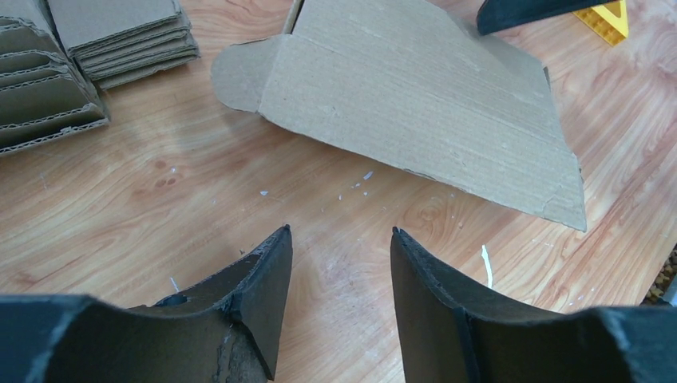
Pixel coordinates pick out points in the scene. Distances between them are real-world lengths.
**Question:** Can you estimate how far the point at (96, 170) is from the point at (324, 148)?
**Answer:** approximately 5.0 inches

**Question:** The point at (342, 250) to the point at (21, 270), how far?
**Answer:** approximately 6.2 inches

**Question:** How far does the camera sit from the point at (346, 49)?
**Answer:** approximately 6.7 inches

